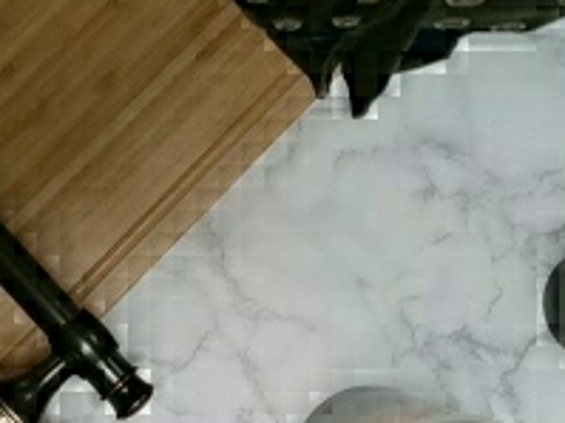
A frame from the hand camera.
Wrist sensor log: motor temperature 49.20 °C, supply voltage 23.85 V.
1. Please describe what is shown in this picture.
The picture shows a white marble-patterned surface with a wooden board at the upper left, a shiny black object with a tubular part at the lower left, dark fabric-like material at the top, and rounded objects partly visible at the bottom and right edges.
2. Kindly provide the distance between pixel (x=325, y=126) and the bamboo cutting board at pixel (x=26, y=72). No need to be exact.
Around 7 inches
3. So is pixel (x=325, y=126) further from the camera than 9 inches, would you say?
Yes
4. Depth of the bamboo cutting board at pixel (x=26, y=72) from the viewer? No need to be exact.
Around 20 inches
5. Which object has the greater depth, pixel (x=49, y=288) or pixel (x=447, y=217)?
Pixel (x=447, y=217)
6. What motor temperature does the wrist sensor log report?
The reported motor temperature is 49.20 °C.
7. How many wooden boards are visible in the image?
There is one wooden board visible.
